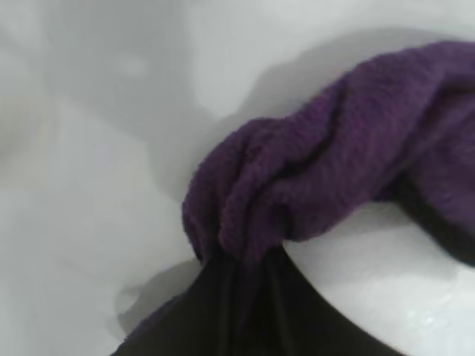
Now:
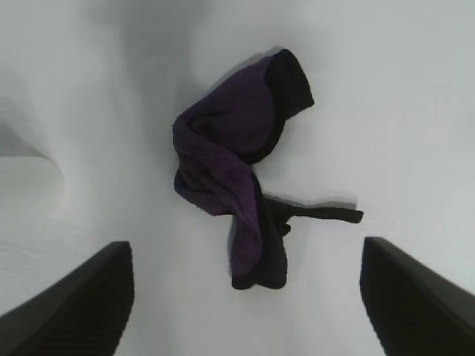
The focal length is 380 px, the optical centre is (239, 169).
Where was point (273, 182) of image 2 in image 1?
out of view
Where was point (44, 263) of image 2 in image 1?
out of view
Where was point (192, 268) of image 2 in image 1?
out of view
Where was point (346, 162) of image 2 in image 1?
out of view
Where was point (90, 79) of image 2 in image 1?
out of view
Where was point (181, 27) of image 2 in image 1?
out of view
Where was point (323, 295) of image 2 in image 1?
out of view
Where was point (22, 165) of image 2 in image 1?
out of view
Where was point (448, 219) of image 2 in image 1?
out of view
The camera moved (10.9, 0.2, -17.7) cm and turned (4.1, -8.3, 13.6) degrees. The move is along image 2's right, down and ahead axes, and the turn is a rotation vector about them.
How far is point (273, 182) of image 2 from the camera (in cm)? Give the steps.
Same point in image 1: out of view, so can't triangulate
Depth by eye ≈ 28.7 cm
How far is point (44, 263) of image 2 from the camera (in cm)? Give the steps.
Same point in image 1: out of view, so can't triangulate
Depth by eye ≈ 33.6 cm
